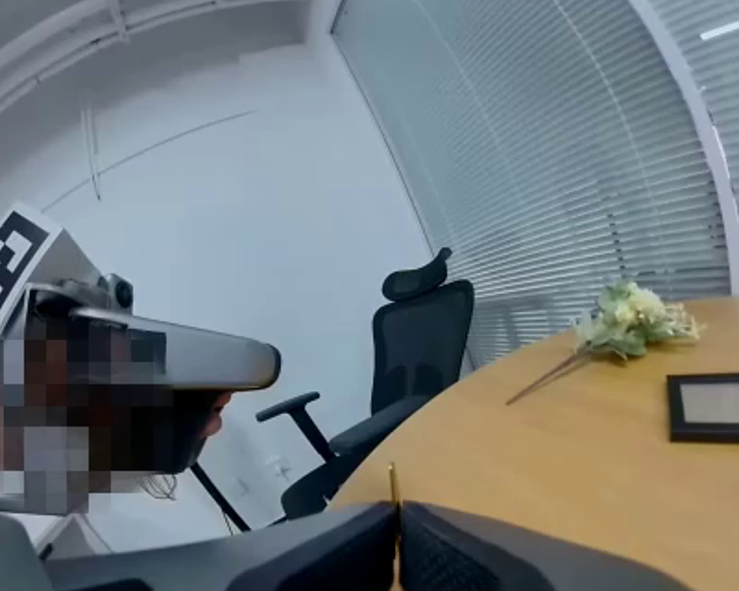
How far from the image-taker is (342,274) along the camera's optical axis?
135.7 centimetres

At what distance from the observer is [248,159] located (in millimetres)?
1330

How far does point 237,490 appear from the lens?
3.638 feet

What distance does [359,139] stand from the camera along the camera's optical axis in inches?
56.87

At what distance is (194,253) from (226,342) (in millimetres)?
1326

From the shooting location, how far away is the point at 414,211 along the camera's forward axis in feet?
4.484

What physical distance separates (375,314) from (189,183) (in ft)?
3.579

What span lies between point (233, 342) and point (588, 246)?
84.6 centimetres

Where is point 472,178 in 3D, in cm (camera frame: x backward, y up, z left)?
(-94.9, 42.4, -34.7)

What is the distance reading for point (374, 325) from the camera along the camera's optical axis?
1220 mm

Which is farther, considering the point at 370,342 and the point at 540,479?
the point at 370,342

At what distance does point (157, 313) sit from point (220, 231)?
1.515 feet

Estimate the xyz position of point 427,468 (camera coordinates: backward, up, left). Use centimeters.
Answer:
(-29.3, -21.0, -7.0)

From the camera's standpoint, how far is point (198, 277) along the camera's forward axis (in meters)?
1.206

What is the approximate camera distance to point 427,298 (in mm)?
999

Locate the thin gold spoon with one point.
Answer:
(392, 482)
